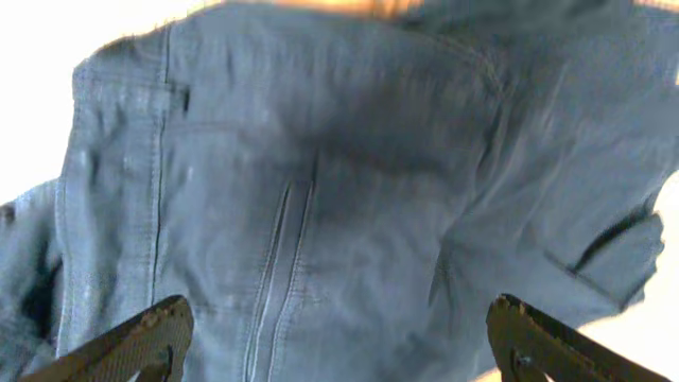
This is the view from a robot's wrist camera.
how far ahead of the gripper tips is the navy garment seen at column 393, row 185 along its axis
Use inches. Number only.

5

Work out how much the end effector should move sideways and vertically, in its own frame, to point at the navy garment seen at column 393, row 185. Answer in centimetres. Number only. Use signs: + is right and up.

[3, -2]

